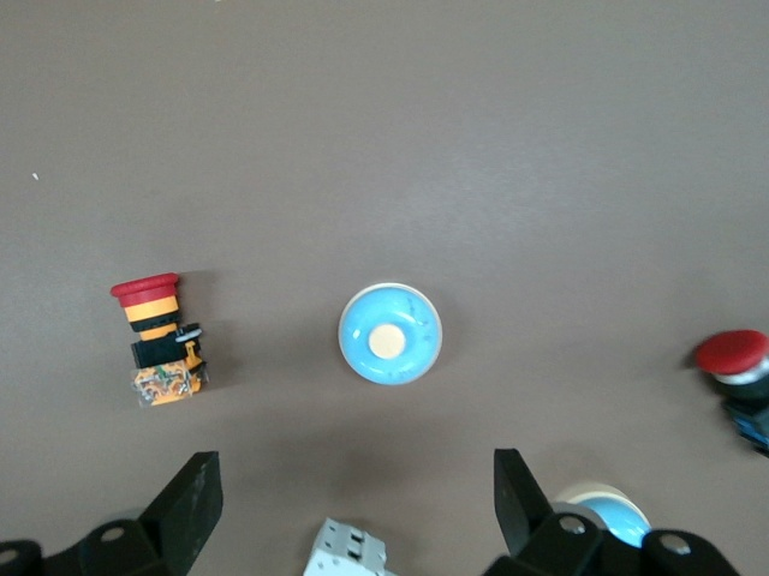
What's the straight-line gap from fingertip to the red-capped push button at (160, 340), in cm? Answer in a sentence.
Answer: The gap is 17.2 cm.
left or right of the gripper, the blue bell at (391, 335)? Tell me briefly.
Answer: Looks like right.
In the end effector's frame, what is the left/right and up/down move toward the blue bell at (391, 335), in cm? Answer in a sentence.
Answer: Move 1.4 cm right and 2.2 cm up.
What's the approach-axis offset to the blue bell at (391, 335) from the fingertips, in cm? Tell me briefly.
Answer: Around 10.4 cm forward.
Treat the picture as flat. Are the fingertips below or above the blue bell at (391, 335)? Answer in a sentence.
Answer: The fingertips appear below the blue bell at (391, 335) in the picture.
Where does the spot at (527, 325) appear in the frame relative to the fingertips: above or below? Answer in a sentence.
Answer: The spot at (527, 325) appears above the fingertips in the frame.
